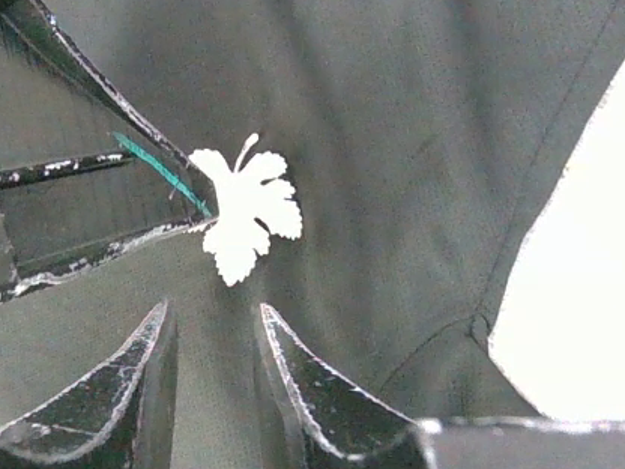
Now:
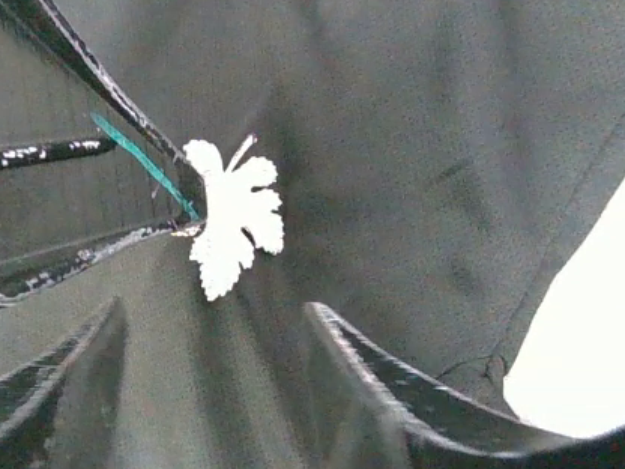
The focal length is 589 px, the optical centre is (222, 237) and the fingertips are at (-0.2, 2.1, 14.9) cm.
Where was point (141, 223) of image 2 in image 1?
[162, 220]
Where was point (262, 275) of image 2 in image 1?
[279, 259]
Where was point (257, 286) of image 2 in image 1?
[275, 269]
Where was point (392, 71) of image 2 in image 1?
[365, 62]
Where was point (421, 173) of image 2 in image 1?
[399, 152]
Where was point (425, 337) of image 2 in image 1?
[415, 304]
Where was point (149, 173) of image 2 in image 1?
[165, 179]
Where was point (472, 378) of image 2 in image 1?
[457, 339]
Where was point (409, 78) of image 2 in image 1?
[380, 67]
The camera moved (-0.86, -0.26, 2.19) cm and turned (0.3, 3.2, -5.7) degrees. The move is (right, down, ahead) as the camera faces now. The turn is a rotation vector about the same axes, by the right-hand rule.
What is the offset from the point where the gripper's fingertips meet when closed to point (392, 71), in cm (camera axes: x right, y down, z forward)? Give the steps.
Match in image 1: (365, 62)
Lens distortion: small
Corrected for the turn = (365, 62) rotated by (-0.3, -3.2, 5.7) degrees = (347, 81)
Parallax in x = 347 − 392 = -45 px
Pixels from centre = 347 − 222 = 125 px
Depth = (focal length × move right − pixels from centre × move ahead) ÷ parallax = (589 × (-0.86) − 125 × 2.19) ÷ (-45) = (-506.54 − 273.75) ÷ (-45) = -780.29 ÷ (-45) = 17.3 cm
Right of the camera = (x − centre x) × depth ÷ focal length = (392 − 222) × 17.3 ÷ 589 = 5.0 cm
Down from the camera = (y − centre y) × depth ÷ focal length = (71 − 237) × 17.3 ÷ 589 = -4.9 cm
Offset = (right, down, depth) − fingertips = (5.0, -4.9, 17.3) − (-0.2, 2.1, 14.9) = (5.2, -7.0, 2.4) cm
Is that point where the fingertips would close? no
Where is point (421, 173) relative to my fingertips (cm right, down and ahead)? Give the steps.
Match in image 1: (399, 152)
Lens distortion: small
Corrected for the turn = (399, 152) rotated by (-0.3, -3.2, 5.7) degrees = (371, 173)
Parallax in x = 371 − 421 = -50 px
Pixels from centre = 371 − 222 = 149 px
Depth = (focal length × move right − pixels from centre × move ahead) ÷ parallax = (589 × (-0.86) − 149 × 2.19) ÷ (-50) = (-506.54 − 326.31) ÷ (-50) = -832.85 ÷ (-50) = 16.7 cm
Right of the camera = (x − centre x) × depth ÷ focal length = (421 − 222) × 16.7 ÷ 589 = 5.6 cm
Down from the camera = (y − centre y) × depth ÷ focal length = (173 − 237) × 16.7 ÷ 589 = -1.8 cm
Offset = (right, down, depth) − fingertips = (5.6, -1.8, 16.7) − (-0.2, 2.1, 14.9) = (5.8, -3.9, 1.8) cm
Is that point where the fingertips would close? no
